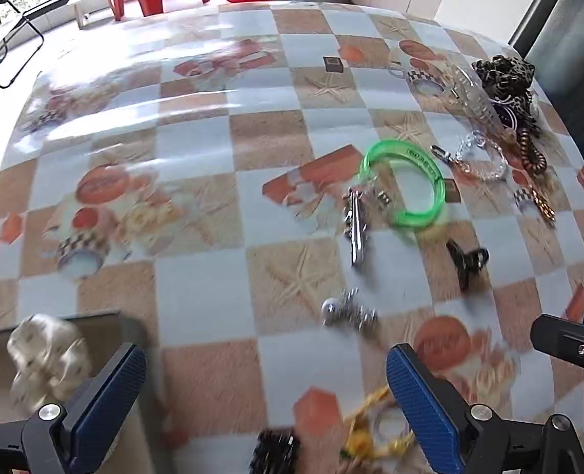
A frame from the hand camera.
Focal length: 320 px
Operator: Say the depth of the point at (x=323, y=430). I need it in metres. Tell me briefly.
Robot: Its depth is about 0.179 m.
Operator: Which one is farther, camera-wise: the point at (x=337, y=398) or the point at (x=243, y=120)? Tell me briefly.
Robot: The point at (x=243, y=120) is further away.
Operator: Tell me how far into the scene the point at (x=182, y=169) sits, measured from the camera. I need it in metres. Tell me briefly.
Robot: 0.242 m from the camera.
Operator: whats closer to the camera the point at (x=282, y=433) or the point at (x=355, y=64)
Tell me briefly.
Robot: the point at (x=282, y=433)
